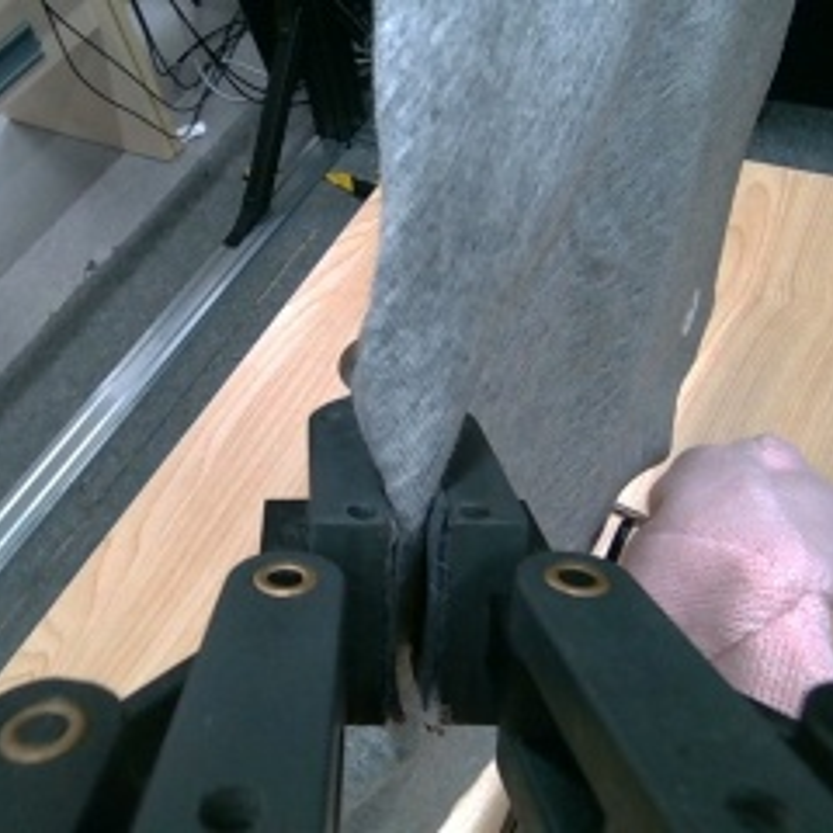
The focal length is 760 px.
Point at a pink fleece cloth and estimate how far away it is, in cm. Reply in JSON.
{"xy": [744, 553], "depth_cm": 17.4}
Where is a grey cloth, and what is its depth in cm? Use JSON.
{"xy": [567, 109], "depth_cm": 8.6}
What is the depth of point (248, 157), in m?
1.582
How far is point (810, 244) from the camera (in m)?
0.453
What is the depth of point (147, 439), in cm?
124.9
